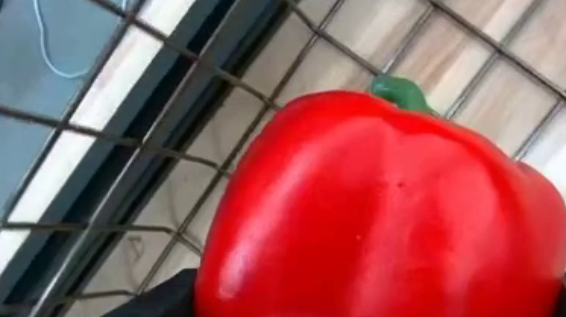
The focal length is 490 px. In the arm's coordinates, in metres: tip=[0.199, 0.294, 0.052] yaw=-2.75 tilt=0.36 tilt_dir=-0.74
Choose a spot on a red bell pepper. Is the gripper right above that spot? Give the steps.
Red bell pepper: at (384, 276)
Spot straight below the gripper: (371, 290)
Error right in the image ≈ 0.004 m
Error up in the image ≈ 0.007 m
Image right, in the arm's axes = (cos(yaw), sin(yaw)) = (cos(-2.75), sin(-2.75)) = (-0.924, -0.382)
Image up, in the arm's axes = (-sin(yaw), cos(yaw)) = (0.382, -0.924)
Move = error right × image right + error up × image up = 0.004 × (-0.924, -0.382) + 0.007 × (0.382, -0.924) = (-0.001, -0.008) m
Target = tip + move = (0.199, 0.294) + (-0.001, -0.008) = (0.198, 0.286) m
Length of the move = √((-0.001)² + (-0.008)²) = 0.008 m
Lined up (within 0.02 m)? 0.008 < 0.02, so yes
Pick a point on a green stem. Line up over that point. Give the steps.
Green stem: at (401, 91)
Spot straight below the gripper: (371, 290)
Error right in the image ≈ 0.007 m
Error up in the image ≈ 0.045 m
Image right, in the arm's axes = (cos(yaw), sin(yaw)) = (cos(-2.75), sin(-2.75)) = (-0.924, -0.382)
Image up, in the arm's axes = (-sin(yaw), cos(yaw)) = (0.382, -0.924)
Move = error right × image right + error up × image up = 0.007 × (-0.924, -0.382) + 0.045 × (0.382, -0.924) = (0.011, -0.044) m
Target = tip + move = (0.199, 0.294) + (0.011, -0.044) = (0.210, 0.250) m
Length of the move = √(0.011² + (-0.044)²) = 0.045 m
Already lined up (within 0.02 m)? 0.045 ≥ 0.02, so no
